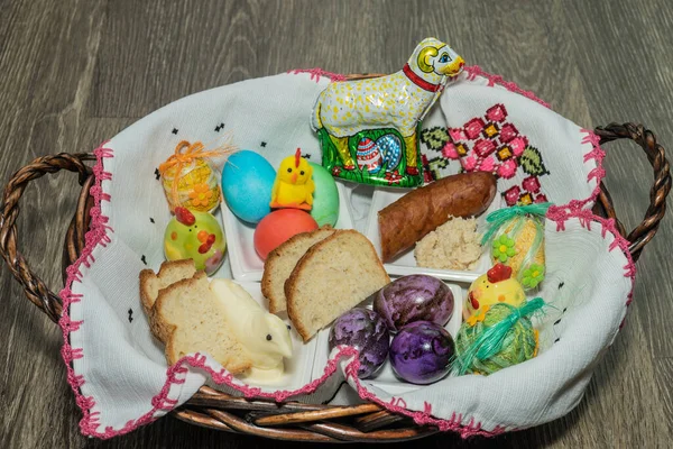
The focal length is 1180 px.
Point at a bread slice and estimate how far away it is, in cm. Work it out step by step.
Location: (332, 281)
Edge pixels: (292, 321), (370, 243)
Apparent size = sqrt((370 - 292)^2 + (321 - 243)^2) = 110 px
Real size: about 8.0 cm
Distance from the camera = focal length * real size / apparent size = 1180 * 8.0 / 110 = 85.8 cm
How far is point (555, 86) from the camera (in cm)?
110.0
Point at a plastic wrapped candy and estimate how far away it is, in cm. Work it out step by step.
Location: (383, 118)
Edge pixels: (332, 174), (449, 47)
Apparent size = sqrt((449 - 332)^2 + (174 - 47)^2) = 173 px
Real size: about 13.0 cm
Distance from the camera = focal length * real size / apparent size = 1180 * 13.0 / 173 = 88.7 cm
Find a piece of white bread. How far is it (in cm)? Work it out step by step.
Location: (189, 315)
Edge pixels: (149, 269), (238, 373)
Apparent size = sqrt((238 - 149)^2 + (373 - 269)^2) = 137 px
Real size: about 9.5 cm
Distance from the camera = focal length * real size / apparent size = 1180 * 9.5 / 137 = 81.8 cm
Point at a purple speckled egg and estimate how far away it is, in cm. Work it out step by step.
Location: (414, 301)
Edge pixels: (374, 304), (452, 298)
Apparent size = sqrt((452 - 374)^2 + (304 - 298)^2) = 78 px
Real size: about 5.5 cm
Distance from the camera = focal length * real size / apparent size = 1180 * 5.5 / 78 = 83.2 cm
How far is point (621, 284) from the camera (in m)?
0.790
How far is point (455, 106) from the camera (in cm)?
90.9
